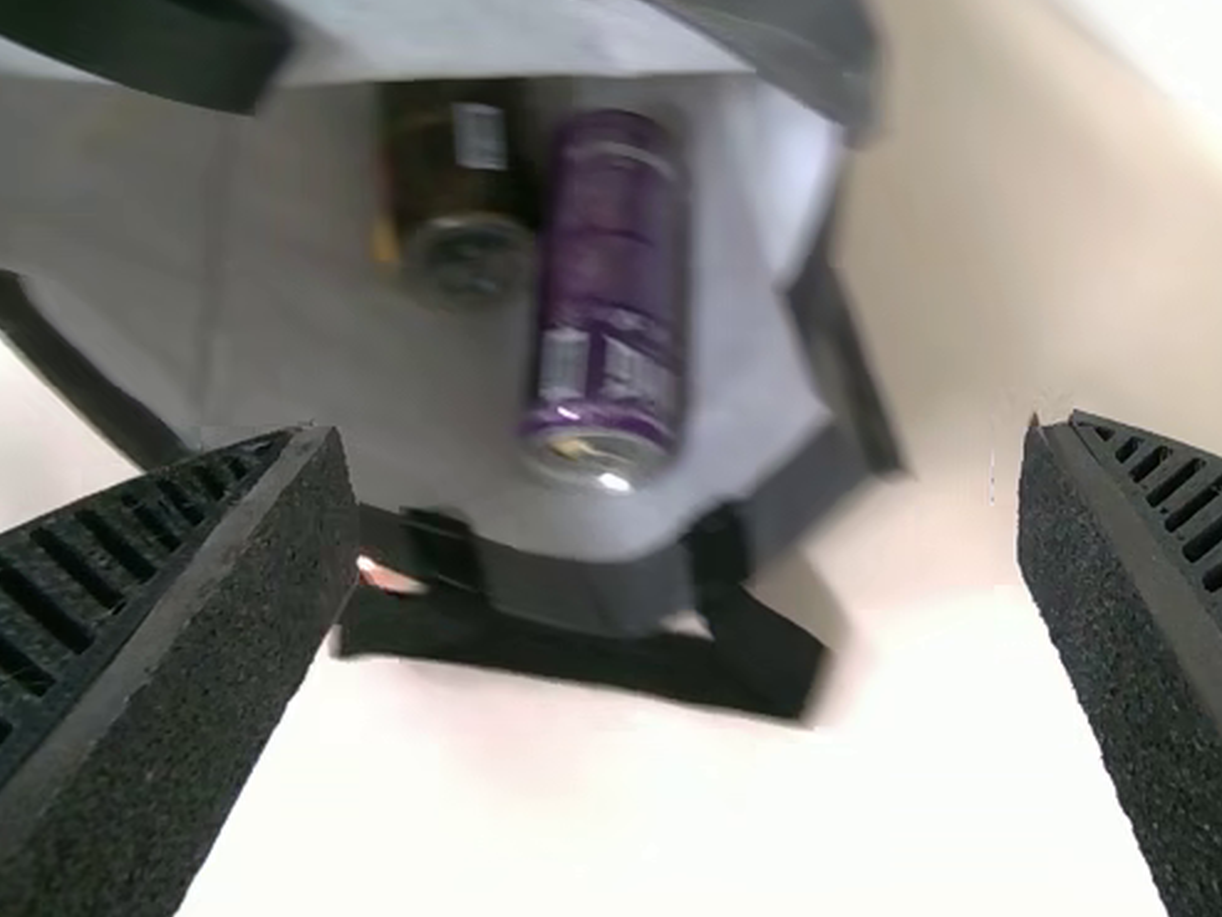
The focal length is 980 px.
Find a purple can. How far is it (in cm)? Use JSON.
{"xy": [603, 417], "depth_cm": 34.7}
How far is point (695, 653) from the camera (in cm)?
35.6
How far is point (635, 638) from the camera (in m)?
0.359
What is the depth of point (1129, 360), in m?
0.388
